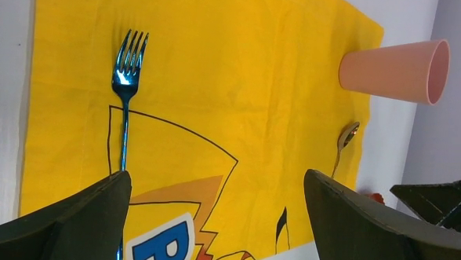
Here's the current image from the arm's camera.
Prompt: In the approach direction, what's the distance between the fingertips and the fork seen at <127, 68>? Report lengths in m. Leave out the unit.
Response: 0.129

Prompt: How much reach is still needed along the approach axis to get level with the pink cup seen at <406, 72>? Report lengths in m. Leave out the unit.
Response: 0.246

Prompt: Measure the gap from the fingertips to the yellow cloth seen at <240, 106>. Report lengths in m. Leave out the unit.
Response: 0.215

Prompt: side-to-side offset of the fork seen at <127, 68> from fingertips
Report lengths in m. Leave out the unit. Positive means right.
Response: -0.076

